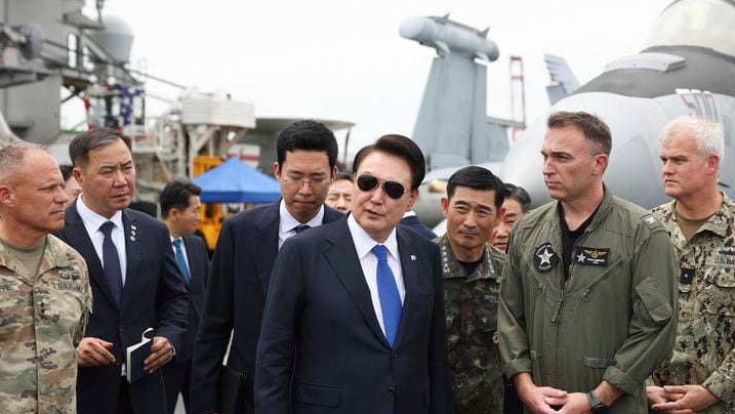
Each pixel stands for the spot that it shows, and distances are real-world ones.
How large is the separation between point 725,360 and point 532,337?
95 cm

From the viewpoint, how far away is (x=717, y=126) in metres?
3.93

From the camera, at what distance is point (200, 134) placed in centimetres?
2916

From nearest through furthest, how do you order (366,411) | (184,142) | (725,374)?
1. (366,411)
2. (725,374)
3. (184,142)

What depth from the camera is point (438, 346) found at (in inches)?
134

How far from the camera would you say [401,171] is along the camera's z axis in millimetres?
3209

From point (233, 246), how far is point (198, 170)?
64.6ft

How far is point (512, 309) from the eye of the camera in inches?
140

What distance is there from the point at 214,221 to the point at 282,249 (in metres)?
16.3

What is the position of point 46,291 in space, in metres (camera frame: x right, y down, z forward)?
(-1.28, 0.34, 3.21)

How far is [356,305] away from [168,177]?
28908 millimetres

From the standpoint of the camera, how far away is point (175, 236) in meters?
6.53

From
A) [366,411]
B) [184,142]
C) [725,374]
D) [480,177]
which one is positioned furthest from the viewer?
[184,142]

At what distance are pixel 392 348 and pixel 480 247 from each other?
48.9 inches

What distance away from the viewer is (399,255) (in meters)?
3.30

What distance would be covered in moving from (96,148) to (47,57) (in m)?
39.6

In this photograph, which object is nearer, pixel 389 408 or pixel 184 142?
pixel 389 408

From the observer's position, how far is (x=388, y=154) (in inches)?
127

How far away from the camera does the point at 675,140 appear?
384cm

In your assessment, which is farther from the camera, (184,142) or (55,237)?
(184,142)

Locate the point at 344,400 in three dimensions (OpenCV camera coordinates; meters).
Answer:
(-0.08, 0.73, 3.03)

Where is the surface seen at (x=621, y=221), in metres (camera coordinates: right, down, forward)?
(1.04, 0.06, 3.32)

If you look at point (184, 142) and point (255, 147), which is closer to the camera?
point (184, 142)
